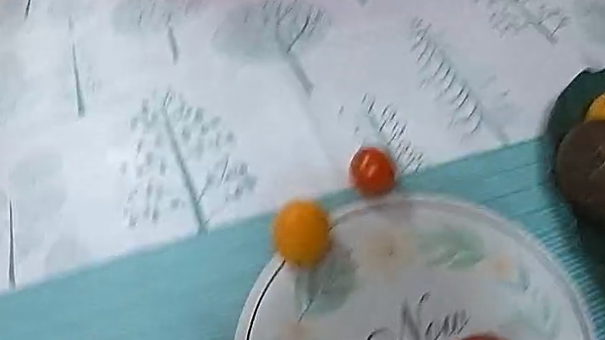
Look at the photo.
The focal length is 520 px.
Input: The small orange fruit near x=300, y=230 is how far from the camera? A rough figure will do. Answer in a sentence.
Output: I'd estimate 27 centimetres.
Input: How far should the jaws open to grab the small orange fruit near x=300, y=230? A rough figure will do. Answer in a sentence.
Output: I'd put it at 3 centimetres.
